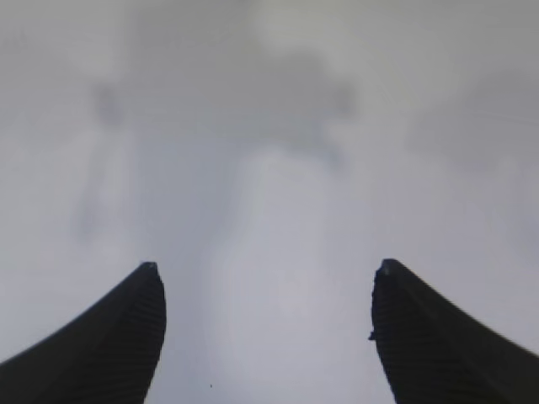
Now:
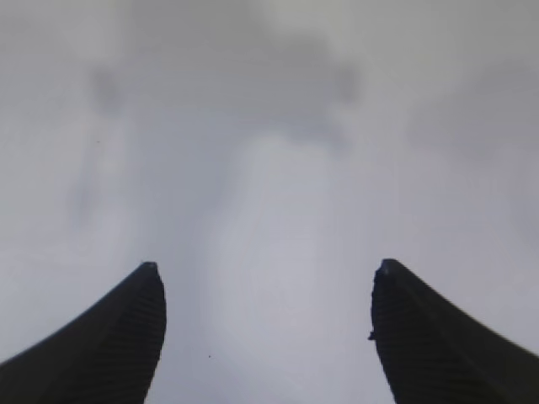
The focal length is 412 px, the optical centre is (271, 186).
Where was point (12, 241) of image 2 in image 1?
[16, 272]
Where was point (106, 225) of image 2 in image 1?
[108, 254]
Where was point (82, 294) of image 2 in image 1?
hidden
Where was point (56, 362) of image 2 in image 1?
on the gripper
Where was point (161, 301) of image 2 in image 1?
on the gripper
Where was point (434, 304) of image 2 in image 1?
on the gripper
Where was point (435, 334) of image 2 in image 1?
on the gripper
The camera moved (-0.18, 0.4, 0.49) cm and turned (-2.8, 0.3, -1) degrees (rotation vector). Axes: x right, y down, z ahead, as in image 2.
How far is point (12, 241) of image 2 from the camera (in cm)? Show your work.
Same point in image 1: (16, 272)
Lens distortion: small
Without the rotation = (16, 272) rotated by (2.8, -0.3, 1) degrees = (14, 247)
Parallax in y = 247 − 241 = 6 px, too small to triangulate
Depth by eye ≈ 26.9 cm
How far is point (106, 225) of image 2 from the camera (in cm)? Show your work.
Same point in image 1: (108, 254)
Lens distortion: small
Without the rotation = (108, 254) rotated by (2.8, -0.3, 1) degrees = (106, 231)
Parallax in y = 231 − 225 = 6 px, too small to triangulate
Depth by eye ≈ 26.9 cm
